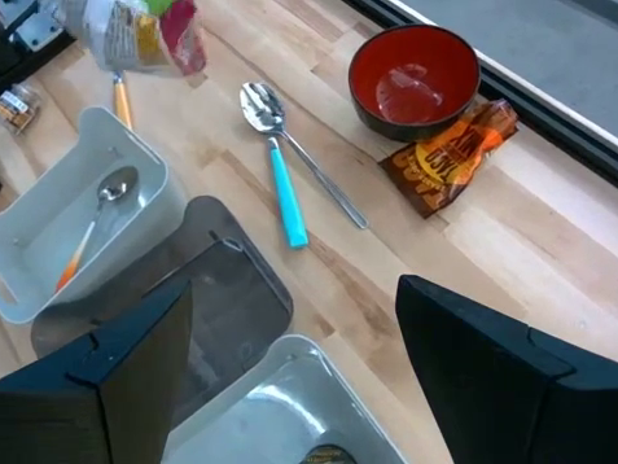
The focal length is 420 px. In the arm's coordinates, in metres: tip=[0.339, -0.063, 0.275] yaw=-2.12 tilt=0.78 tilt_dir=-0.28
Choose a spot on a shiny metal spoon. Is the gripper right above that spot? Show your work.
Shiny metal spoon: at (119, 183)
Going straight down, the gripper lands at: (359, 369)
Gap right in the image ~ -0.243 m
Gap up in the image ~ 0.197 m
Image right, in the arm's axes = (cos(yaw), sin(yaw)) = (cos(-2.12), sin(-2.12)) = (-0.522, -0.853)
Image up, in the arm's axes = (-sin(yaw), cos(yaw)) = (0.853, -0.522)
Move = gap right * image right + gap up * image up = -0.243 * (-0.522, -0.853) + 0.197 * (0.853, -0.522) = (0.295, 0.104) m
New position = tip + move = (0.339, -0.063) + (0.295, 0.104) = (0.634, 0.041) m
Length of the move = sqrt(0.295**2 + 0.104**2) = 0.313 m
Lined up (within 0.02 m)? 0.313 >= 0.02, so no
